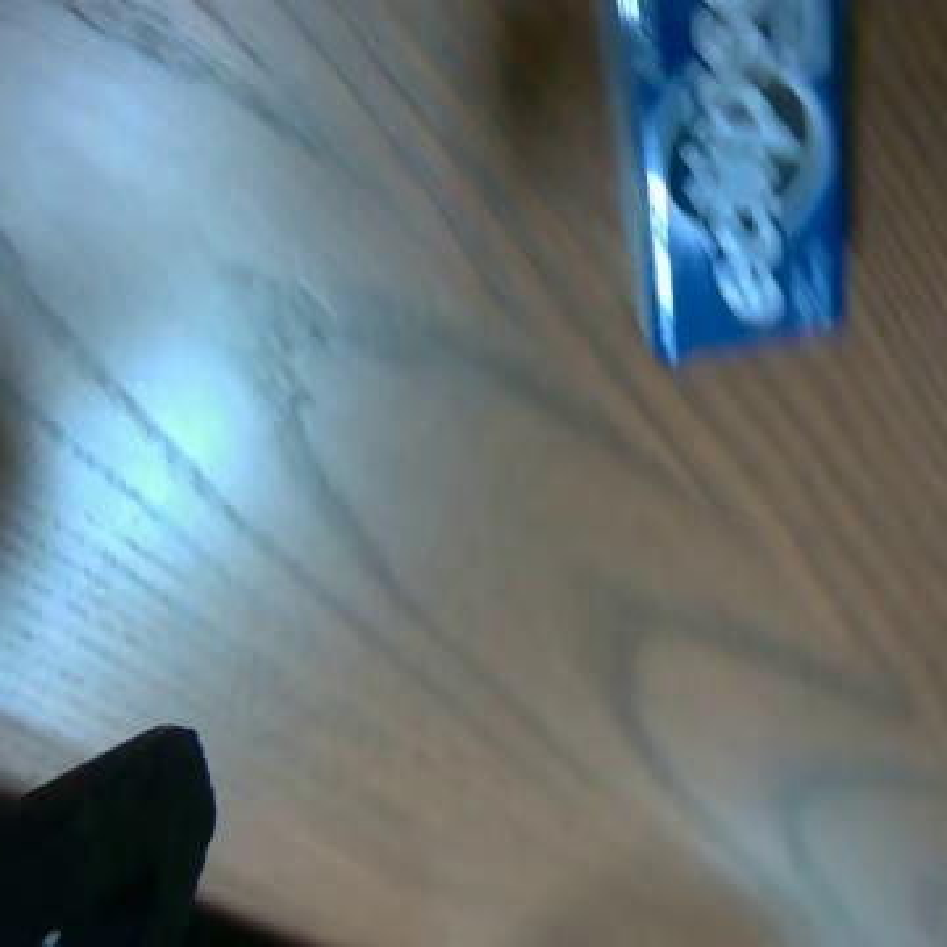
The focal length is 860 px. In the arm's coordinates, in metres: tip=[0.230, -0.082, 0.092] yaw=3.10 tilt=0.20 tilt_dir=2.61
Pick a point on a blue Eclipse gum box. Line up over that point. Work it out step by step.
Blue Eclipse gum box: pixel (727, 69)
Going straight down, the gripper lands at: (507, 379)
Error right in the picture ≈ 0.035 m
Error up in the picture ≈ 0.064 m
Picture right, in the arm's axes = (cos(yaw), sin(yaw)) = (cos(3.10), sin(3.10)) = (-0.999, 0.042)
Picture up, in the arm's axes = (-sin(yaw), cos(yaw)) = (-0.042, -0.999)
Move = error right × picture right + error up × picture up = 0.035 × (-0.999, 0.042) + 0.064 × (-0.042, -0.999) = (-0.038, -0.062) m
Target = tip + move = (0.230, -0.082) + (-0.038, -0.062) = (0.192, -0.144) m
Length of the move = √((-0.038)² + (-0.062)²) = 0.073 m
Already lined up (within 0.02 m)? 0.073 ≥ 0.02, so no
